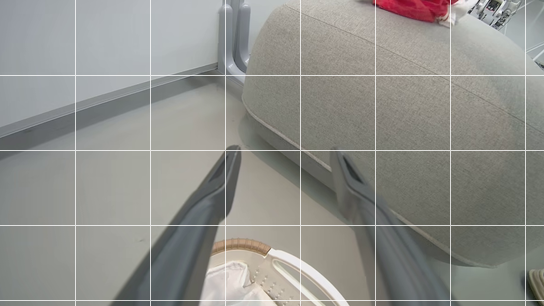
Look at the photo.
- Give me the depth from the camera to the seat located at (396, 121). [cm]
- About 29.1 cm.
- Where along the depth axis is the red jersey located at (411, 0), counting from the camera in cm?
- About 31.3 cm.
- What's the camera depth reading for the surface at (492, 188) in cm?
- About 26.3 cm.
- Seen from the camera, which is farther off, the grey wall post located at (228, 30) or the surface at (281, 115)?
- The grey wall post located at (228, 30).
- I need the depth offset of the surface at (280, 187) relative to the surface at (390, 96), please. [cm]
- About 20.6 cm.
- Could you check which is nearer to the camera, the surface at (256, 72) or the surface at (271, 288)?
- The surface at (271, 288).
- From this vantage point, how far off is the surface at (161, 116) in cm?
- About 55.7 cm.
